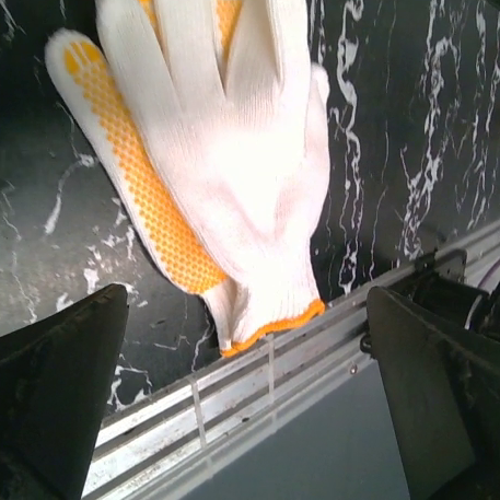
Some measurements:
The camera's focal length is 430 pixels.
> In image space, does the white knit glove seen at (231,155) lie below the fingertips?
No.
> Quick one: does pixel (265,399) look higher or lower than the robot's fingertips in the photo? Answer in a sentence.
In the photo, pixel (265,399) appears lower than the robot's fingertips.
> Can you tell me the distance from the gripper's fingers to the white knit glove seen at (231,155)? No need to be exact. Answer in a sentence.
It's 0.11 m.
